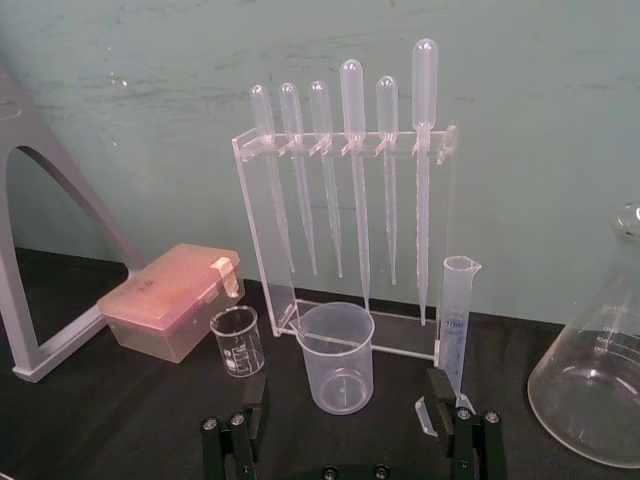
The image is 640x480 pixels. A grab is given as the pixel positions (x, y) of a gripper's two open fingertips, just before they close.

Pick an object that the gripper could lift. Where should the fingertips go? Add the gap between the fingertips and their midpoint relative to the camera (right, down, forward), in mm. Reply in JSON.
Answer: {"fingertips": [[281, 362], [390, 348]], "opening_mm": 81, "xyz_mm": [9, 81, 291]}

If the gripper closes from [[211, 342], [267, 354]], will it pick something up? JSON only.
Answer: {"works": true}

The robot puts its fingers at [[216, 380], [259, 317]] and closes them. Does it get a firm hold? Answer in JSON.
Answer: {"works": false, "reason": "blocked"}

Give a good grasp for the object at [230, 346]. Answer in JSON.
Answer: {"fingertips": [[205, 339], [274, 357]]}

